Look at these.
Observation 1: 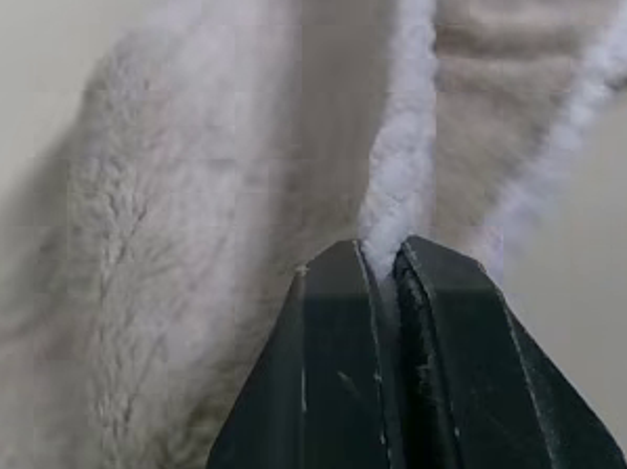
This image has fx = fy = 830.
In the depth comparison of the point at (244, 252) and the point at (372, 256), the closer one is the point at (372, 256).
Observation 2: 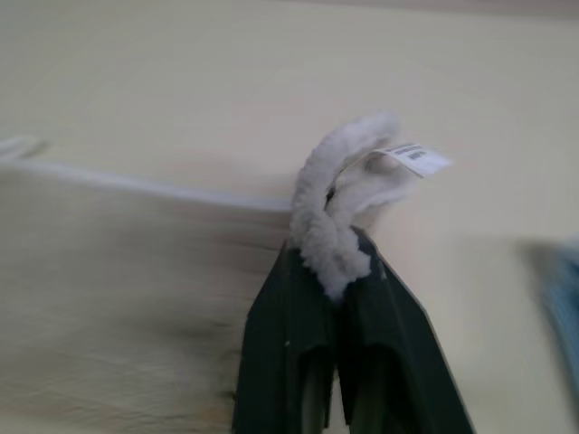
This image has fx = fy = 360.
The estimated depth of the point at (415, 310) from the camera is 6.3 centimeters.
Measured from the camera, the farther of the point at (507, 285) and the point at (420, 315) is the point at (507, 285).
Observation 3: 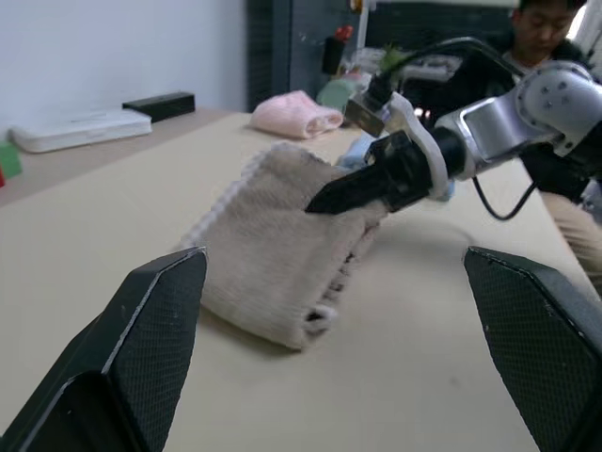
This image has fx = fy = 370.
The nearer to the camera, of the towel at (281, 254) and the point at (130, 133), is the towel at (281, 254).
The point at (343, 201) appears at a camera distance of 31.0 centimeters.
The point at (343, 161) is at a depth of 50.9 centimeters.
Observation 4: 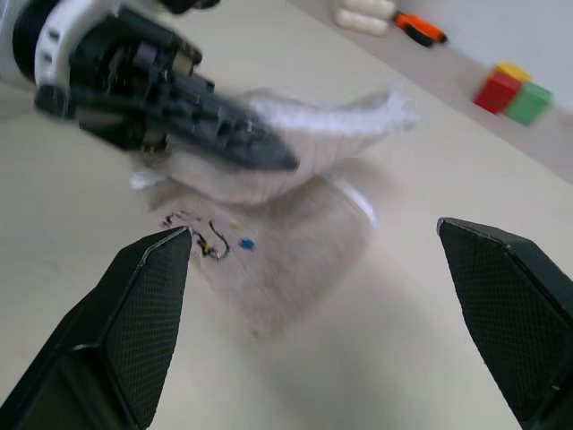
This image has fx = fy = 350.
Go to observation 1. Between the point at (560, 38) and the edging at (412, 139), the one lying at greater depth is the point at (560, 38).
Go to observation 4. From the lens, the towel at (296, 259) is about 24.5 centimeters away.
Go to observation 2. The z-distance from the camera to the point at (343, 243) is 6.8 centimeters.
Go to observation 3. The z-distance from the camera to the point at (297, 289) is 25.4 centimeters.
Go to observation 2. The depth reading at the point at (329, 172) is 7.6 centimeters.
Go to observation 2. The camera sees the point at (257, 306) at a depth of 6.4 centimeters.
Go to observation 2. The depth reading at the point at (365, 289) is 6.2 centimeters.
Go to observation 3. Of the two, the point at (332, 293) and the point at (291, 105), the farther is the point at (291, 105).
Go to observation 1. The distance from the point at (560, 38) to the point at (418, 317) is 16.5 centimeters.
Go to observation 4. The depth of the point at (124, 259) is 7.4 centimeters.
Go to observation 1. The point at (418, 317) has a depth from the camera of 7.5 centimeters.
